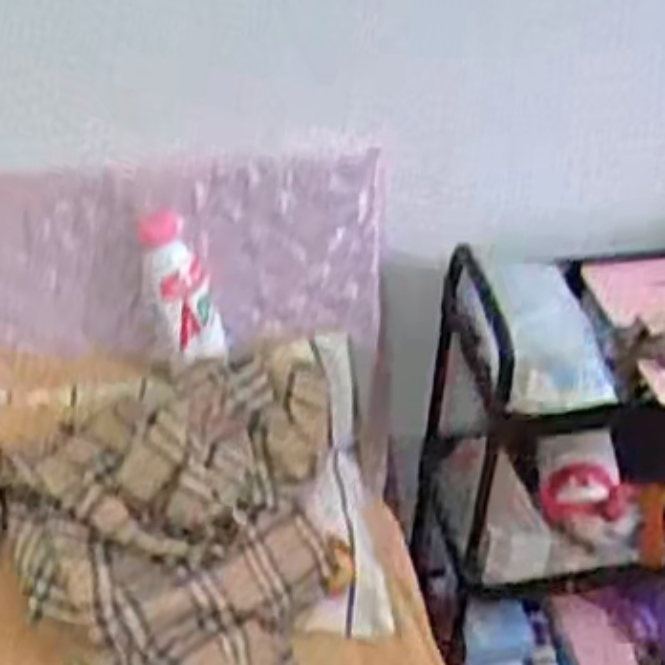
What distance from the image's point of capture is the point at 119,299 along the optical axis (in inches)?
47.82

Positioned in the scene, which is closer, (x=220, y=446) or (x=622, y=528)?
(x=220, y=446)

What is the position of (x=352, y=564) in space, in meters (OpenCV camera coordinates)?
(0.019, 0.220, 1.193)

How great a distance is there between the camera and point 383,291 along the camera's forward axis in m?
1.224

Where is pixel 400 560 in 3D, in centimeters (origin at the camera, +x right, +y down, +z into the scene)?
(6.6, 22.3, 123.2)

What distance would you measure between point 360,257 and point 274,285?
0.374 feet

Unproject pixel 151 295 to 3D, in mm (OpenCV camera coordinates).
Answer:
(-173, -36, 1217)

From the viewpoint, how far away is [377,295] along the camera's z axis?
1.226 m

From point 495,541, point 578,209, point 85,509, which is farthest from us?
point 495,541

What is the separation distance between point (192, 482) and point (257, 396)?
0.124 metres

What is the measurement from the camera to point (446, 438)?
4.545 ft

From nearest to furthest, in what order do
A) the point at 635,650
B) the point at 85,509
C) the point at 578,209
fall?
the point at 85,509, the point at 578,209, the point at 635,650

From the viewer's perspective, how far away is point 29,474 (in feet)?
3.546

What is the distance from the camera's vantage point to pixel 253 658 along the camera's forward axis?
3.568 feet

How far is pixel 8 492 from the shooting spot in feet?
3.462

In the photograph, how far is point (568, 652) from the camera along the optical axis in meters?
1.524

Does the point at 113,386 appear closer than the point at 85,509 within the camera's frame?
No

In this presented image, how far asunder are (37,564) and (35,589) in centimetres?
2.0

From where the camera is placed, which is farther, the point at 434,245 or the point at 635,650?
the point at 635,650

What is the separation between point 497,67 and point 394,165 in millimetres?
219

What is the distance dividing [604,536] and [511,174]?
0.451 metres

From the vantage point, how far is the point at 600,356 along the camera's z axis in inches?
47.23

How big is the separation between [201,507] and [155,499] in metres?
0.040
